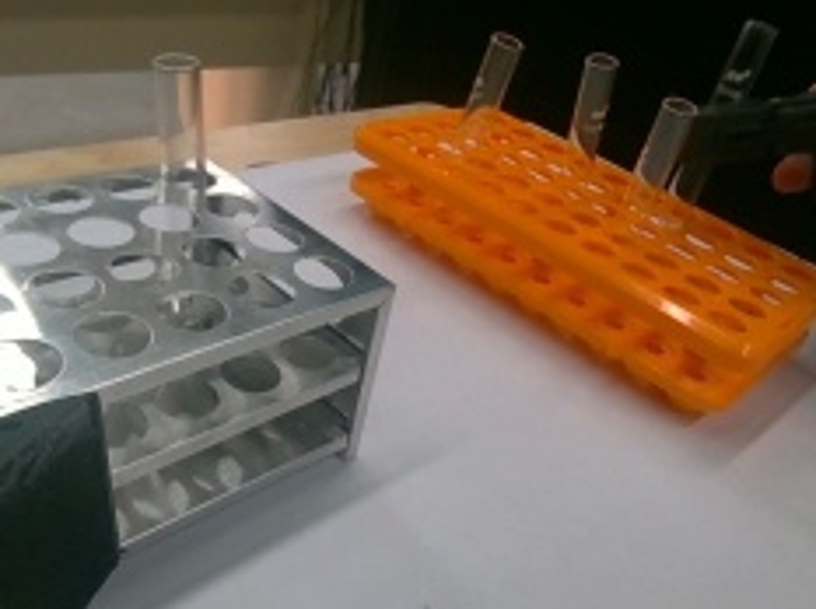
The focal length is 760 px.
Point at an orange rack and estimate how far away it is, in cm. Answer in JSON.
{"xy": [688, 302], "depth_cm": 33.6}
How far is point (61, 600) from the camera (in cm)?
7.7
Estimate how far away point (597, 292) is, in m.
0.341
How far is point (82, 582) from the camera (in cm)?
8.1
